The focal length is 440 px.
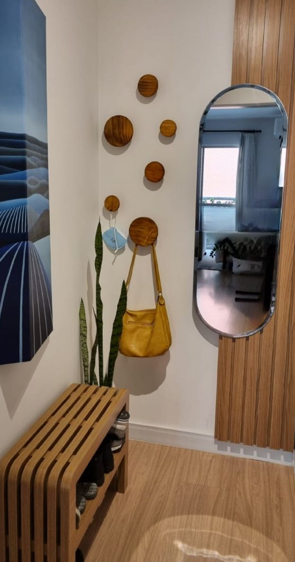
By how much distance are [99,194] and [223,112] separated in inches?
30.0

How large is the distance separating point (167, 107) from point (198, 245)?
2.33ft

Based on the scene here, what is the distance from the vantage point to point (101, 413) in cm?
186

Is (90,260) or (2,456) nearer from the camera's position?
(2,456)

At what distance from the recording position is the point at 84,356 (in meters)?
2.20

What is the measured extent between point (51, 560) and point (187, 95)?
6.64ft

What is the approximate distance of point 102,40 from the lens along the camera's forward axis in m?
2.24

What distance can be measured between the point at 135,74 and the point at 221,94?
0.46 m

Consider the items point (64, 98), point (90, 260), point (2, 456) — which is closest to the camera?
point (2, 456)

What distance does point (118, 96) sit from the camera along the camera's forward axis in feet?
7.43

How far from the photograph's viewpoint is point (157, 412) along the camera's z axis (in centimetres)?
254

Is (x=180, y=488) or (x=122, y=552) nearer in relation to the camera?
(x=122, y=552)

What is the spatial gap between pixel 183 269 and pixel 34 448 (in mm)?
1158

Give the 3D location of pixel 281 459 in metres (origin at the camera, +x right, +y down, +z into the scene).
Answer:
(0.72, 0.96, 2.40)

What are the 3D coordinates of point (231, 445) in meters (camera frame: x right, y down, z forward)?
(0.46, 0.90, 2.46)

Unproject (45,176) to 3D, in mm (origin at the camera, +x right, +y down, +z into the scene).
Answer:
(-384, -395, 1661)

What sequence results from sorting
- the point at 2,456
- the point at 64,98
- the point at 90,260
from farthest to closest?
1. the point at 90,260
2. the point at 64,98
3. the point at 2,456

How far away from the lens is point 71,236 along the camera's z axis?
2.05 m

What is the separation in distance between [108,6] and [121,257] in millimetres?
1274

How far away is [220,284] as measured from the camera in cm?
227

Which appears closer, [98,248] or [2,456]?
[2,456]

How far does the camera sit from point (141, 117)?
2.25 meters

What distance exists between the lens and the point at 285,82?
2.04 meters
